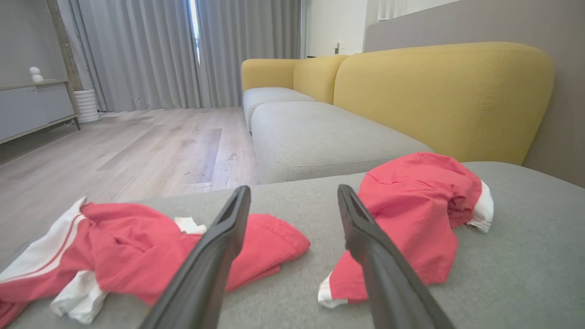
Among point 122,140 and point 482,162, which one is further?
point 122,140

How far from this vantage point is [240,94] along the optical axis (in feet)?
11.011

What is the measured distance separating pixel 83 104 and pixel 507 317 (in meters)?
3.371

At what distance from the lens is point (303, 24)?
9.925ft

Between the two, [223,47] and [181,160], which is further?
[223,47]

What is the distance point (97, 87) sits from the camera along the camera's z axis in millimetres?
2875

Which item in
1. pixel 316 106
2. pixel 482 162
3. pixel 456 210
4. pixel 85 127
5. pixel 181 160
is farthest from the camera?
pixel 85 127

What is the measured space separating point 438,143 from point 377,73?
1.740 ft

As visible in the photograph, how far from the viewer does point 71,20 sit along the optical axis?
247.4 cm

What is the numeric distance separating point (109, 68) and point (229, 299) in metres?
3.840

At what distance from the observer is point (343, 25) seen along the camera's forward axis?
1981 mm

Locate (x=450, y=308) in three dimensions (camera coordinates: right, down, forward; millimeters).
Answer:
(147, 124, 201)

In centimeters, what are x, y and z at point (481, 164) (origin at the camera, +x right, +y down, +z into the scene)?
(47.8, -2.9, 55.2)

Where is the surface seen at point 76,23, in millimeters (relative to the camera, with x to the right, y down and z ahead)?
(-2650, -1872, 2542)

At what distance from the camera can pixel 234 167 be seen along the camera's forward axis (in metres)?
1.378

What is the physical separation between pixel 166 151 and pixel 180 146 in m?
0.122

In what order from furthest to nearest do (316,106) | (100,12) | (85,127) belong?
(100,12), (85,127), (316,106)

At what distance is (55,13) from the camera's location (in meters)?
1.993

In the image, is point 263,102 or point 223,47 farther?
point 223,47

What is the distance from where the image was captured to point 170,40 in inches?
113.26

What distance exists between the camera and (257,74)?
2.541 meters

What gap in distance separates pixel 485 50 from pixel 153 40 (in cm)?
354.9

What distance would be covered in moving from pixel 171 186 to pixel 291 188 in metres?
1.004
